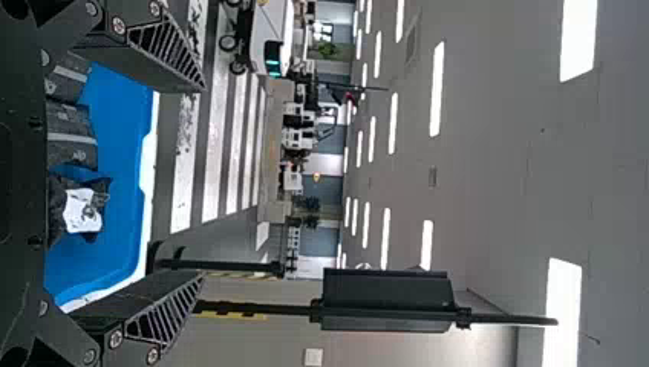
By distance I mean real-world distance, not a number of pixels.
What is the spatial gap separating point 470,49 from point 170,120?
10.477 feet

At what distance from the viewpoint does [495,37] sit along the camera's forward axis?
3142mm

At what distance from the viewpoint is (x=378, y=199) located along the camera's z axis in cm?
764.7

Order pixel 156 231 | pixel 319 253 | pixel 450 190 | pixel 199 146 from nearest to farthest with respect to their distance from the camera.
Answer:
pixel 156 231
pixel 199 146
pixel 450 190
pixel 319 253

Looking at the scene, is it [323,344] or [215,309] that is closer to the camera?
[215,309]

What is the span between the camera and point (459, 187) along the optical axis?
3.669 m

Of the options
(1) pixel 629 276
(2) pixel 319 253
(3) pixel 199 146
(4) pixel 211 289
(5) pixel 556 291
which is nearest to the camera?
(1) pixel 629 276

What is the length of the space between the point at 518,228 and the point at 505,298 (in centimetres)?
58.5

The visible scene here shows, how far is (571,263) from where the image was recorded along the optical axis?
1.974 m

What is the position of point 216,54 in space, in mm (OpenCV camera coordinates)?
(-1100, -1304, 3352)

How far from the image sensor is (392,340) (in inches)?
96.16

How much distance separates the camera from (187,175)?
2840mm

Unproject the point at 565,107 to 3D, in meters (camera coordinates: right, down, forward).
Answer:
(1.568, -0.487, 2.138)

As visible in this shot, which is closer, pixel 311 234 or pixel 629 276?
pixel 629 276

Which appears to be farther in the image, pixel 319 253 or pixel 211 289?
pixel 319 253

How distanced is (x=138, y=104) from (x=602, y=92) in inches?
91.95

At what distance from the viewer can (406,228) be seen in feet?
18.190

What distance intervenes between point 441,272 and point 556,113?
1.379 metres

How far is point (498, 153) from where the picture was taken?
291.5 cm

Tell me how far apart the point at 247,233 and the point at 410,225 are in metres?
2.787

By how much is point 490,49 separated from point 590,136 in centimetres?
164.8

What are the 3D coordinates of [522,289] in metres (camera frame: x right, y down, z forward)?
(1.472, 0.802, 2.445)

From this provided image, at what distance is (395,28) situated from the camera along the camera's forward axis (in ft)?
24.605
